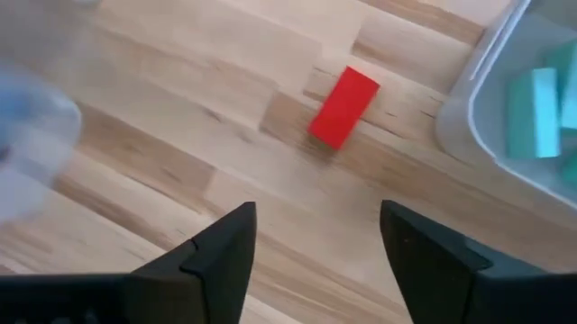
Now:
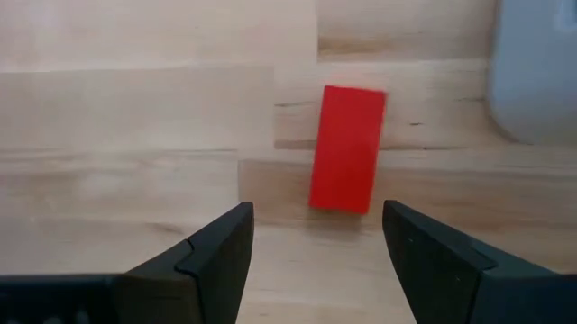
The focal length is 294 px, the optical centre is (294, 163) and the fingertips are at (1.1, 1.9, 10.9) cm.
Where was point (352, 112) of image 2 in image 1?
[356, 87]
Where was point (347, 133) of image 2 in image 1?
[347, 98]
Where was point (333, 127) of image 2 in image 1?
[341, 91]
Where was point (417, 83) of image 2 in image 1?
[401, 90]
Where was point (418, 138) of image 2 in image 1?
[387, 123]
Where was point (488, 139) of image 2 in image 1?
[427, 142]
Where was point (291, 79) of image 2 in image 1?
[329, 56]
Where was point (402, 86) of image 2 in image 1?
[391, 88]
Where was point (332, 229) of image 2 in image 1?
[313, 156]
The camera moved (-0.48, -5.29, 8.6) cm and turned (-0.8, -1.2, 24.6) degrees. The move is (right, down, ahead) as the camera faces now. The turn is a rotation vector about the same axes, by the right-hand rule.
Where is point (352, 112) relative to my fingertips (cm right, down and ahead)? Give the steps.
Same point in image 1: (356, 87)
Lens distortion: small
Without the rotation = (356, 87) rotated by (0.8, 1.2, -24.6) degrees = (324, 62)
Disparity in y = 62 - 112 = -50 px
Pixels from centre = 62 - 163 = -101 px
Depth = (focal length × move down - pixels from centre × move ahead) / disparity = (294 × (-5.29) - (-101) × 8.6) / (-50) = (-1555.26 - (-868.6)) / (-50) = -686.66 / (-50) = 13.7 cm
Right of the camera = (x - centre x) × depth / focal length = (352 - 294) × 13.7 / 294 = 2.7 cm
Down from the camera = (y - centre y) × depth / focal length = (112 - 163) × 13.7 / 294 = -2.4 cm
Offset = (right, down, depth) - fingertips = (2.7, -2.4, 13.7) - (1.1, 1.9, 10.9) = (1.6, -4.3, 2.8) cm
Between the fingers? no
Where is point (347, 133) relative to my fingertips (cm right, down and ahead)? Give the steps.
Same point in image 1: (347, 98)
Lens distortion: small
Without the rotation = (347, 98) rotated by (0.8, 1.2, -24.6) degrees = (320, 76)
Disparity in y = 76 - 133 = -57 px
Pixels from centre = 76 - 163 = -87 px
Depth = (focal length × move down - pixels from centre × move ahead) / disparity = (294 × (-5.29) - (-87) × 8.6) / (-57) = (-1555.26 - (-748.2)) / (-57) = -807.06 / (-57) = 14.2 cm
Right of the camera = (x - centre x) × depth / focal length = (347 - 294) × 14.2 / 294 = 2.6 cm
Down from the camera = (y - centre y) × depth / focal length = (133 - 163) × 14.2 / 294 = -1.4 cm
Offset = (right, down, depth) - fingertips = (2.6, -1.4, 14.2) - (1.1, 1.9, 10.9) = (1.5, -3.3, 3.3) cm
Between the fingers? no
